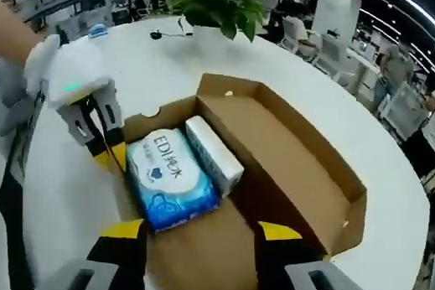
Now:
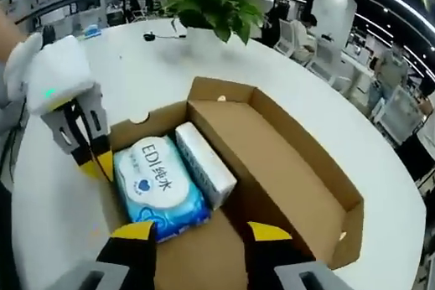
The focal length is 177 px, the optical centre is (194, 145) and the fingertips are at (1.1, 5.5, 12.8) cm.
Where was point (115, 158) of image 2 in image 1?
[128, 149]
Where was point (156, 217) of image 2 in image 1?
[168, 203]
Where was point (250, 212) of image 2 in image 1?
[257, 198]
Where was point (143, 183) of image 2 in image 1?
[156, 172]
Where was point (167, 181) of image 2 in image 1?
[178, 169]
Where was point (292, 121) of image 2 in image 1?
[297, 115]
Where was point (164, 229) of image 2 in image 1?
[175, 214]
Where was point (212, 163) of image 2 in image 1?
[220, 153]
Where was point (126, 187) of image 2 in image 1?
[139, 175]
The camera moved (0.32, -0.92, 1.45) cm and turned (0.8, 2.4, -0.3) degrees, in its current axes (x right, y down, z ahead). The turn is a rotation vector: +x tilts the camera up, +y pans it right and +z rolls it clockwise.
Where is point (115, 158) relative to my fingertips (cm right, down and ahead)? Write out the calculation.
Match in image 1: (128, 149)
Lens distortion: small
With the camera's turn undone = (128, 149) rotated by (-0.8, -2.4, 0.3) degrees = (119, 151)
Disparity in y = 151 − 158 = -7 px, too small to triangulate
Estimated depth ≈ 22.9 cm
Right of the camera ≈ -11.1 cm
Down from the camera ≈ 1.9 cm
Offset = (right, down, depth) − fingertips = (-11.1, 1.9, 22.9) − (1.1, 5.5, 12.8) = (-12.2, -3.6, 10.1) cm
If I closed now, would that point be between the fingertips? no
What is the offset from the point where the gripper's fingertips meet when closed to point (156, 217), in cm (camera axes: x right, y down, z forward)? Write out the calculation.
Match in image 1: (168, 203)
Lens distortion: too large to triangulate
Estimated depth ≈ 18.1 cm
Right of the camera ≈ -4.2 cm
Down from the camera ≈ 8.0 cm
Offset = (right, down, depth) − fingertips = (-4.2, 8.0, 18.1) − (1.1, 5.5, 12.8) = (-5.3, 2.5, 5.3) cm
If I closed now, would that point be between the fingertips? no
